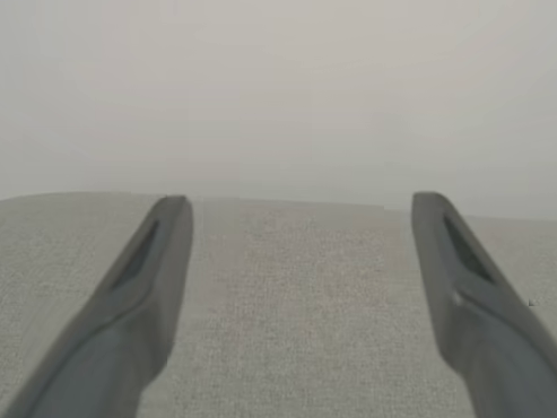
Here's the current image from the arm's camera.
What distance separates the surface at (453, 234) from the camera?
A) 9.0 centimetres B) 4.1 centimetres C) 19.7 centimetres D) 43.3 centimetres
A)
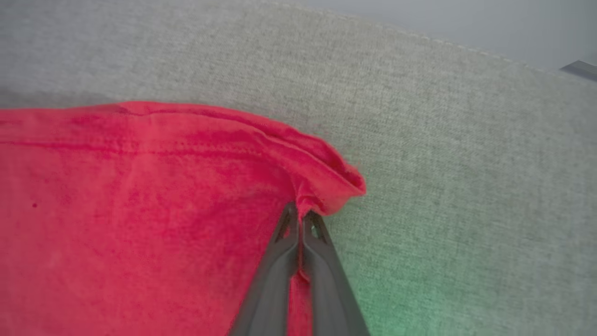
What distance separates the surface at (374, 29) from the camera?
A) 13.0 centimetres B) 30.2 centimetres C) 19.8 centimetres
A)
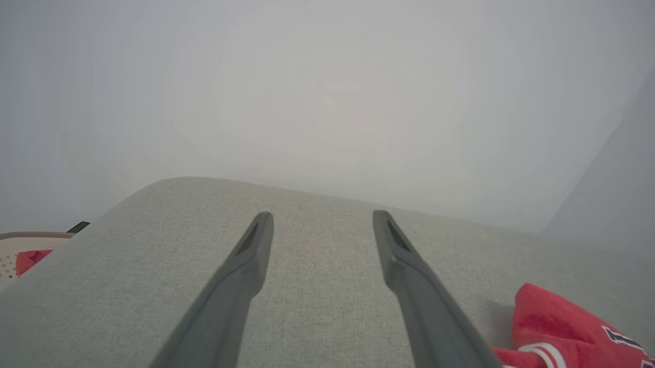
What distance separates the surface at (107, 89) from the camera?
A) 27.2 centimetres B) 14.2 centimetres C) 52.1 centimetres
C)
